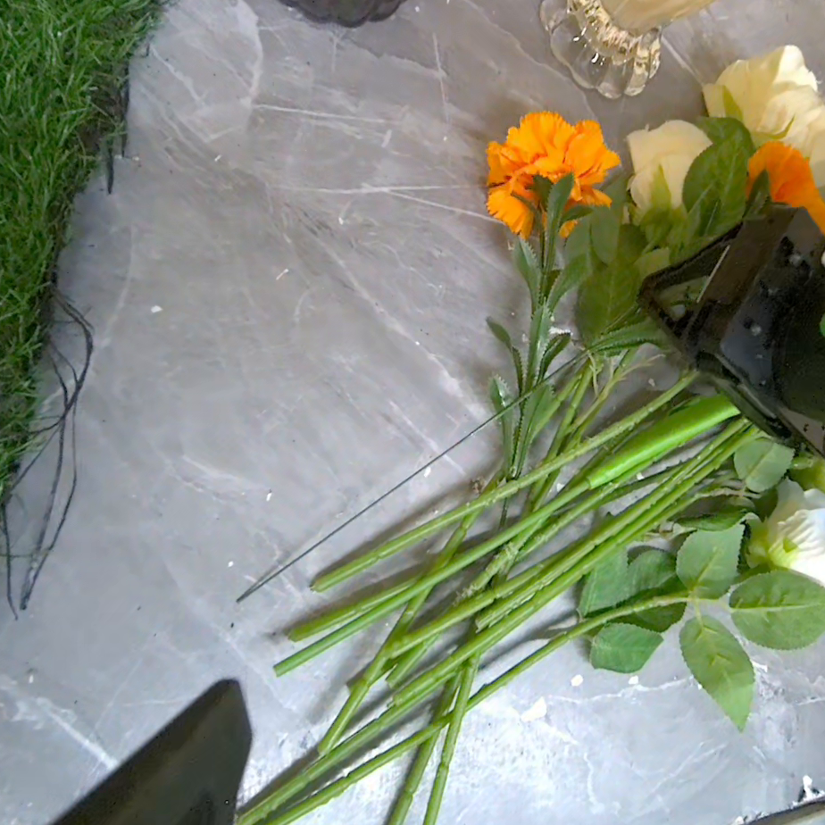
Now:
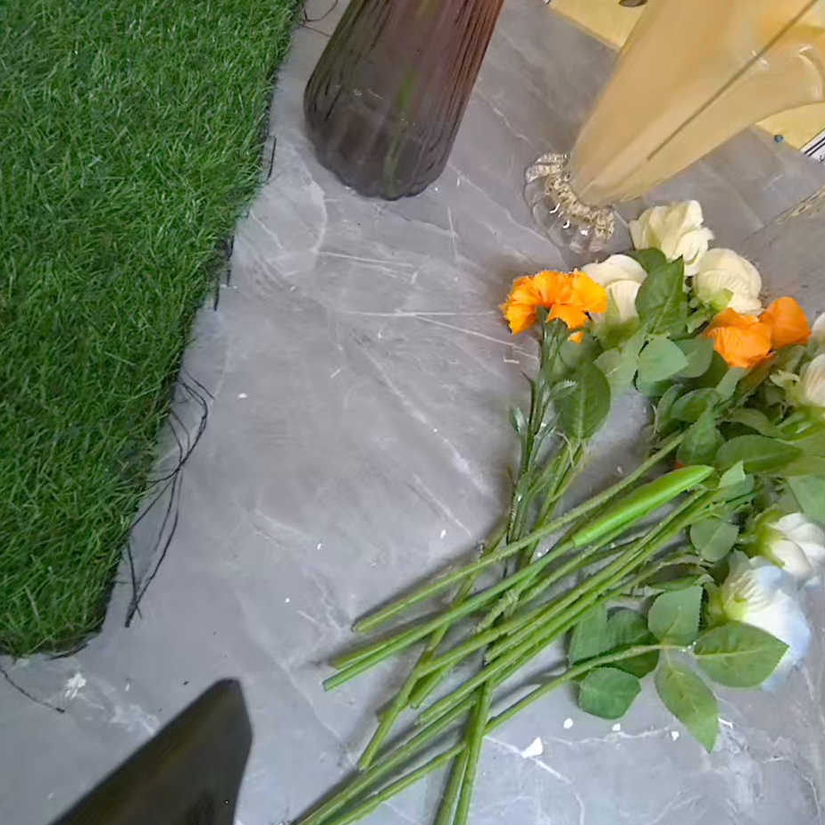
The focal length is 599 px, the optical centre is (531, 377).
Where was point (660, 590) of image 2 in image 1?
[692, 528]
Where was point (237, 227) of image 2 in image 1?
[130, 71]
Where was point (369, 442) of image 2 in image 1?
[329, 362]
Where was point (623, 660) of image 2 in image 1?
[644, 611]
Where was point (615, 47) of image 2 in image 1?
out of view
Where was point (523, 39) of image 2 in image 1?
out of view
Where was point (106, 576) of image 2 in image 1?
out of view
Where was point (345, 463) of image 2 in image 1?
[299, 391]
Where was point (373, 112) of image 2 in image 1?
out of view
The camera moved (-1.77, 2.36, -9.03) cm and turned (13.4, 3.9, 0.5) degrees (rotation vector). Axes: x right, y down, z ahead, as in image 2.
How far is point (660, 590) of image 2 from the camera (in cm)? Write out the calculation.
Match in image 1: (692, 528)
Lens distortion: small, but non-square pixels can throw off triangulation
Estimated depth ~ 42.5 cm
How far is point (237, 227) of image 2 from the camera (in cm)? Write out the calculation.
Match in image 1: (130, 71)
Lens distortion: small, but non-square pixels can throw off triangulation
Estimated depth ~ 37.1 cm
